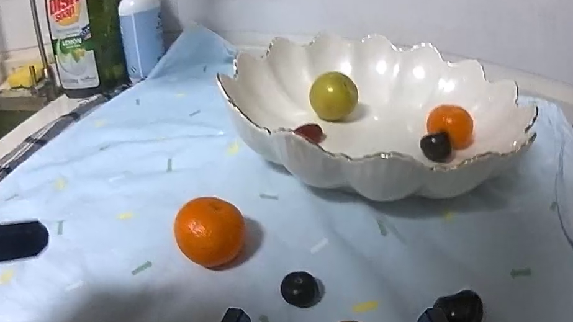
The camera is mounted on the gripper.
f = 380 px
Prompt: Can you tell whether the green fruit is broader than 7 centimeters? (Y/N)
Response: N

Prompt: how far apart the white scalloped bowl at (385, 117) and the green fruit at (333, 95)
Response: about 6.9 centimeters

